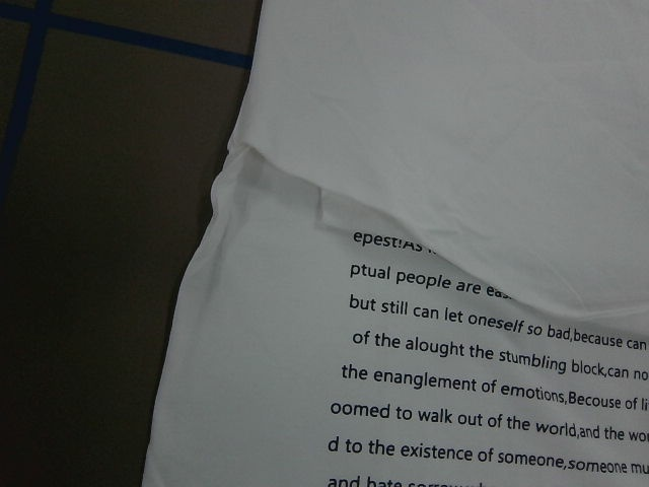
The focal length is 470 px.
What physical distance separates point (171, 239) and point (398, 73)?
0.20 meters

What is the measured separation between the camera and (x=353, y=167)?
323mm

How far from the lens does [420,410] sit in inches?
12.13

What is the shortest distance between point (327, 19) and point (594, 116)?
22.9 centimetres

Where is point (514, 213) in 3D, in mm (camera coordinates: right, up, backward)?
(141, 24, -350)

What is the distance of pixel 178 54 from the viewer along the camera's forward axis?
30.8 centimetres

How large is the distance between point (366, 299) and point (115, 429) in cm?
16.8

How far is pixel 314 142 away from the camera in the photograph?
32.0 cm

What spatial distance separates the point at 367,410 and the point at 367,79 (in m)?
0.23

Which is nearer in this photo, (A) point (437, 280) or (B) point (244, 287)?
(B) point (244, 287)

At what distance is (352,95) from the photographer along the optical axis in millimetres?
332

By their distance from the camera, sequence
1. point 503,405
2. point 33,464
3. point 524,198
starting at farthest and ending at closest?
point 524,198, point 503,405, point 33,464

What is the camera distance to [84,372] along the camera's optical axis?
0.882ft

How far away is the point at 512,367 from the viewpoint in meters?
0.33

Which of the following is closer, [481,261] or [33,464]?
[33,464]

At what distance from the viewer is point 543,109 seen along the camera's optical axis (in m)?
0.37

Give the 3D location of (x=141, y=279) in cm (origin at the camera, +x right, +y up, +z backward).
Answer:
(-11.0, -2.0, -28.3)

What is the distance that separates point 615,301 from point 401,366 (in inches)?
7.15

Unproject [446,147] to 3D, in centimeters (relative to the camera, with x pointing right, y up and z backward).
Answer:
(8.9, 7.2, -34.4)

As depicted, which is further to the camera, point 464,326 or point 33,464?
point 464,326

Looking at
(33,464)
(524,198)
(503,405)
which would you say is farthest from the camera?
(524,198)

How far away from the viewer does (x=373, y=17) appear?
13.64 inches

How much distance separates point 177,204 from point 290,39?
14.0 cm
